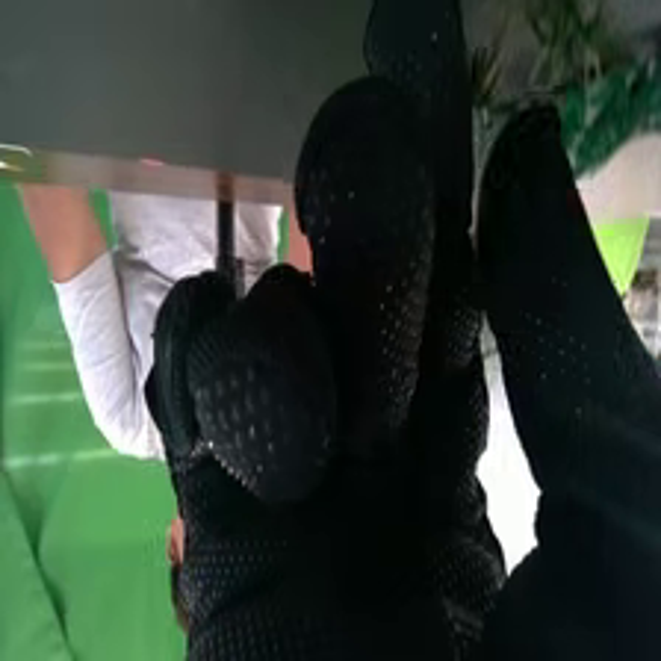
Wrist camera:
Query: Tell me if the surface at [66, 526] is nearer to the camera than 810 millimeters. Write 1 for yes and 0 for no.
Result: 0
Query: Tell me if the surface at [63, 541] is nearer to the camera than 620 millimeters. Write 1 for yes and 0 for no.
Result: 0
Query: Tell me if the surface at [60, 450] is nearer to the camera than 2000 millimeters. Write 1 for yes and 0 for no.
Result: 1
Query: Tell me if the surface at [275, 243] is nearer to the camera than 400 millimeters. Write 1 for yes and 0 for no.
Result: 0
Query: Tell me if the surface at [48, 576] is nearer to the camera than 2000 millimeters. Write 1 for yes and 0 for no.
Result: 1
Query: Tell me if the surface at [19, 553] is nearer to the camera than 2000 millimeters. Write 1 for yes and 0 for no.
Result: 1
